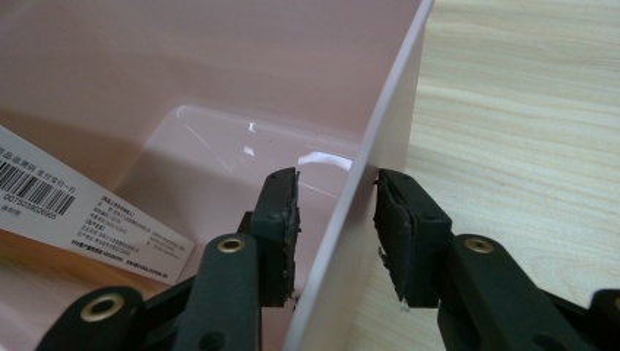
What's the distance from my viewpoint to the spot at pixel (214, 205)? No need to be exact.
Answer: ~22 cm
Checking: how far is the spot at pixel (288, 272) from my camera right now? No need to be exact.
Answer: ~8 cm
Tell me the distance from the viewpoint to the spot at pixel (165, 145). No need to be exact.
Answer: ~26 cm
